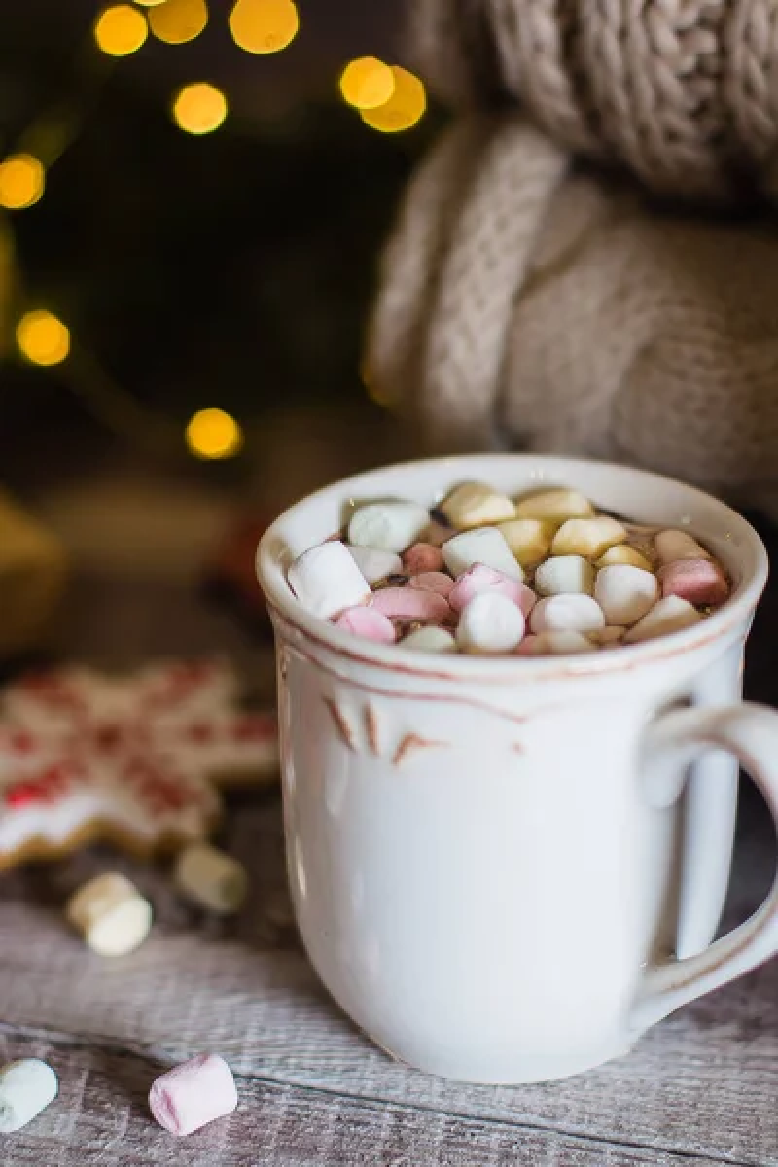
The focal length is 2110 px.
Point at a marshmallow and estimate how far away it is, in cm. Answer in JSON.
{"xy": [193, 1094], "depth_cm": 36.8}
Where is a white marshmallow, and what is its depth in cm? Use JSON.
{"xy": [109, 915], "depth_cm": 41.7}
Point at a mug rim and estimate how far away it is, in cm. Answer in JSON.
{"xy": [512, 660], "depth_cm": 33.3}
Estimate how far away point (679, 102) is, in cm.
38.9
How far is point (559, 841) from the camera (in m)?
0.348
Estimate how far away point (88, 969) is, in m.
0.414
